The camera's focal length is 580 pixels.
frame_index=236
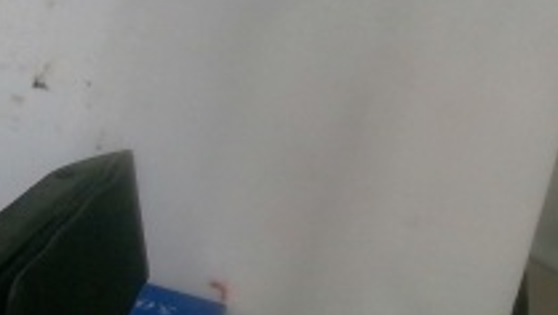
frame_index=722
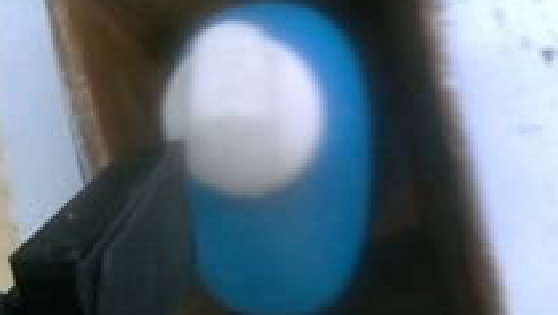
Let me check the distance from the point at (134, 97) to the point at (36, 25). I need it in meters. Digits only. 0.188
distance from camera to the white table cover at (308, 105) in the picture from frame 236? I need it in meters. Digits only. 0.286
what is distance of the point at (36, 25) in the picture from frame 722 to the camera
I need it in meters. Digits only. 0.348
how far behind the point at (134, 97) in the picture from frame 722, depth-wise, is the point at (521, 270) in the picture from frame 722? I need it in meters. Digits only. 0.097
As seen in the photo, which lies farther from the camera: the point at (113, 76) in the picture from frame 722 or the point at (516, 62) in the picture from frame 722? point at (516, 62) in the picture from frame 722
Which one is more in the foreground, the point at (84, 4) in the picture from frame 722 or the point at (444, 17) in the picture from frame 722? point at (84, 4) in the picture from frame 722
